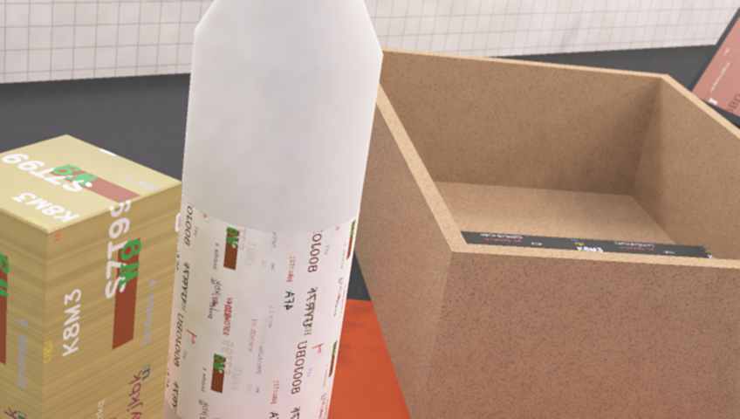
Straight-line distance, the surface at [456, 197] to the surface at [716, 357]: 36.5 cm.
Between the surface at [570, 154] and the surface at [534, 239], the greater distance from the camera belongs to the surface at [570, 154].
Out of the surface at [348, 83] and the surface at [553, 208], closest to the camera is the surface at [348, 83].
